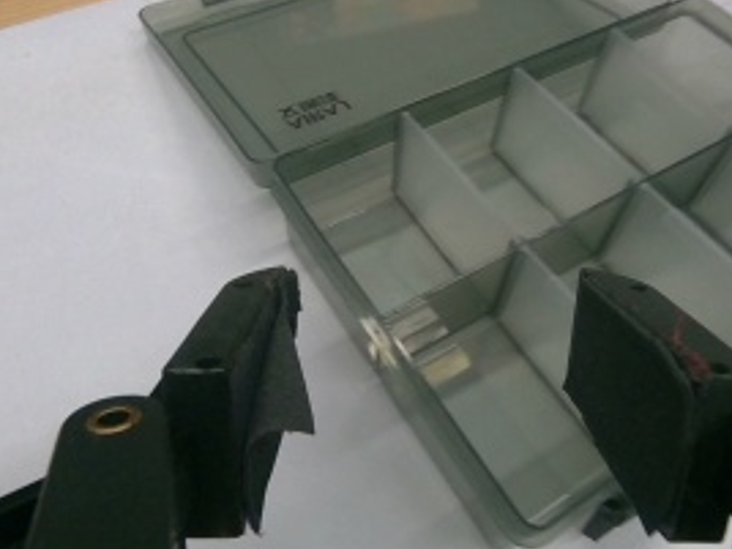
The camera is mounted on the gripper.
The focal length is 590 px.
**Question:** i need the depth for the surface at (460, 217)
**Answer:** about 197 mm

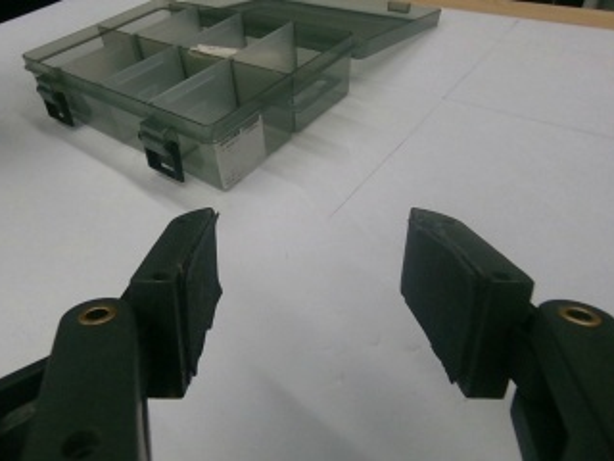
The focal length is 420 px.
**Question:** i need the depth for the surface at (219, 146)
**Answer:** about 203 mm

